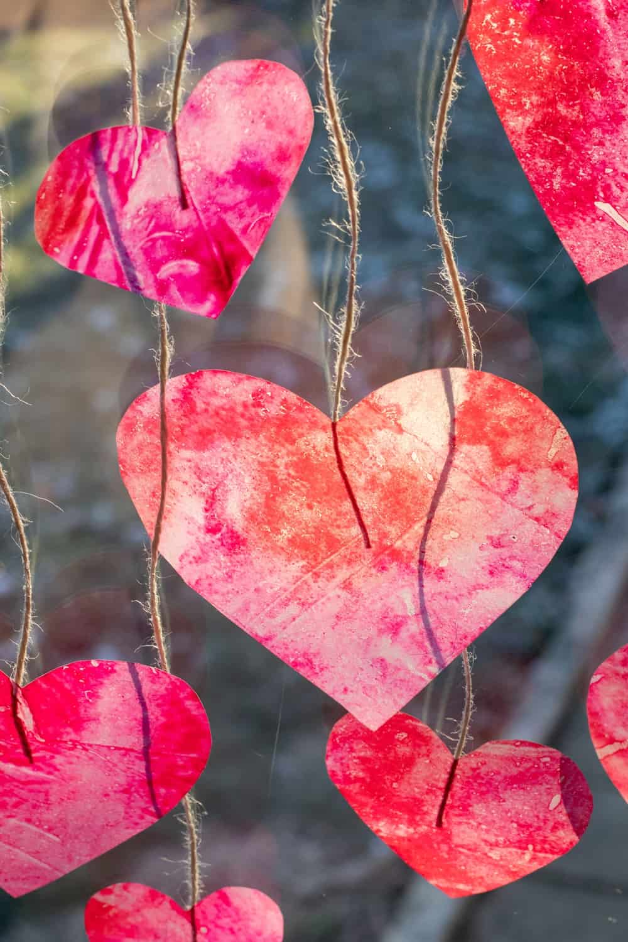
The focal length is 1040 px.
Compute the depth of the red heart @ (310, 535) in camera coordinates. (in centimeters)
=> 25.4
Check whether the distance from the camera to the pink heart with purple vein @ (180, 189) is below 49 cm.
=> Yes
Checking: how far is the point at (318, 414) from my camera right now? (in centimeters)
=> 25.3
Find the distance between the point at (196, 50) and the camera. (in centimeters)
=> 24.2
